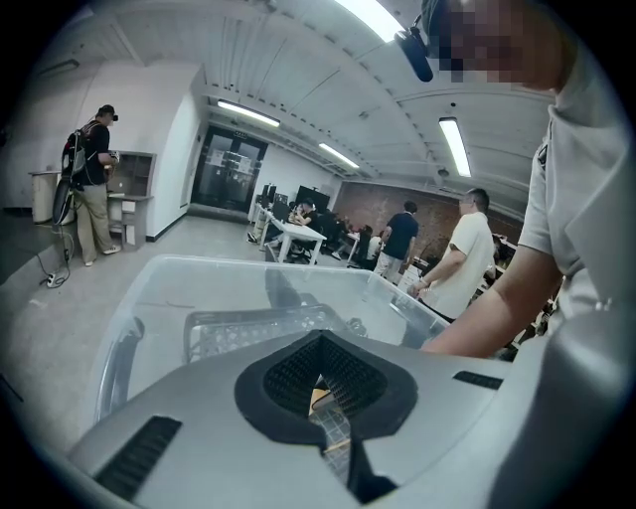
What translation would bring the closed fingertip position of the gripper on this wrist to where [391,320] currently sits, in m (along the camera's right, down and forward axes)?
(0.222, 0.149, 0.315)

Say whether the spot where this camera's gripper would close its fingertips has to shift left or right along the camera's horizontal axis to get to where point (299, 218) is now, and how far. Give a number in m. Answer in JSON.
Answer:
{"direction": "left", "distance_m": 0.344}

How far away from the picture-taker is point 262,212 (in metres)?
3.21

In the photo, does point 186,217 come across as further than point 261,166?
No

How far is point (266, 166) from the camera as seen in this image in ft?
13.08

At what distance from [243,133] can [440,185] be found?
17.411 ft

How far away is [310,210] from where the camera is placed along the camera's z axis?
2.92 m

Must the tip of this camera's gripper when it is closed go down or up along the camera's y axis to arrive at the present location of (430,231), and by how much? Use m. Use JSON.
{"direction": "up", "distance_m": 0.631}

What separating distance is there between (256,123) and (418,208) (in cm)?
439.5

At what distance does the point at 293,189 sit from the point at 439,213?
13.726 ft

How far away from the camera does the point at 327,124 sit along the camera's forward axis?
2.48 m

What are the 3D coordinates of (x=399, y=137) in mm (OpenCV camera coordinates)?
(1463, -2127, 2065)

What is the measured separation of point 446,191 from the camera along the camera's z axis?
2628mm

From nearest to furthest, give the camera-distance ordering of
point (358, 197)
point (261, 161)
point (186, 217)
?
point (186, 217)
point (261, 161)
point (358, 197)

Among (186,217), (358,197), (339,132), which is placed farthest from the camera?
(358,197)

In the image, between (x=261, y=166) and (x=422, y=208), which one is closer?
(x=422, y=208)

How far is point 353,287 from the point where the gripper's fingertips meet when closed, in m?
0.40

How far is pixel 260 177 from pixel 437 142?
172.54 inches

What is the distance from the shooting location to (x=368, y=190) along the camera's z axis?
4396mm

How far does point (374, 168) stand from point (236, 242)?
4.19m

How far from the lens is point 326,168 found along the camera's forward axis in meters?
4.71

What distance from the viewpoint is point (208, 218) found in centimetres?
357.6

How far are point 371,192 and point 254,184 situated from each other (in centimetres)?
358.2

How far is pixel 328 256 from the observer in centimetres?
409.5

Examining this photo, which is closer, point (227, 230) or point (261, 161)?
point (227, 230)

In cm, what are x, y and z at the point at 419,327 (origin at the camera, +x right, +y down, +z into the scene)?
(29.2, 20.4, 35.8)

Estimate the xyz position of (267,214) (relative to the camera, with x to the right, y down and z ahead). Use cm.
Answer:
(-88.4, -74.4, 251.0)
